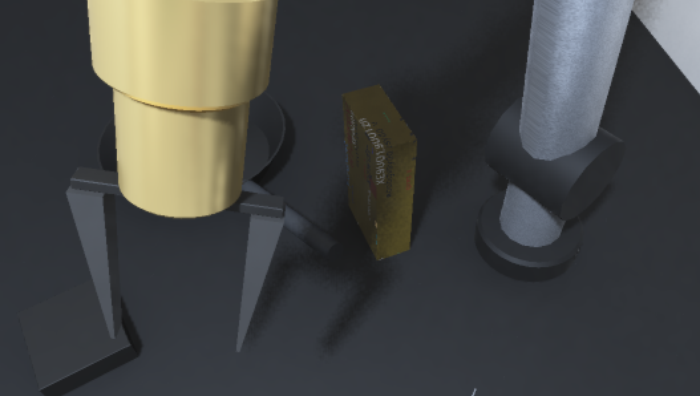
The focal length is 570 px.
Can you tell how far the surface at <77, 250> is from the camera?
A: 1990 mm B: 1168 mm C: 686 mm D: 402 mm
C

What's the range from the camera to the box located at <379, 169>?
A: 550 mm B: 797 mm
A

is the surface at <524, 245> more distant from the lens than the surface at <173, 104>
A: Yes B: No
A

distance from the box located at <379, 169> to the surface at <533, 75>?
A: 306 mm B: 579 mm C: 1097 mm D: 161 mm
D

